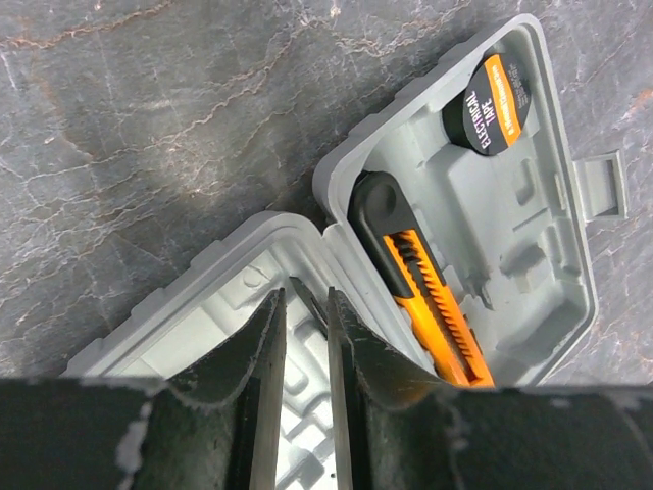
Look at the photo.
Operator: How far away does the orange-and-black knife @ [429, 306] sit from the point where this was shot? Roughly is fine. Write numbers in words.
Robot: Twenty centimetres.
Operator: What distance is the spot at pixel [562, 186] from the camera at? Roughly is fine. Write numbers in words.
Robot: Twenty-three centimetres.
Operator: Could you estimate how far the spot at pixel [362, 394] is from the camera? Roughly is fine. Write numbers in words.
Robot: Seven centimetres.
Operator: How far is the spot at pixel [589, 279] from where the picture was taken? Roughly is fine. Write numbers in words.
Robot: Twenty-seven centimetres.
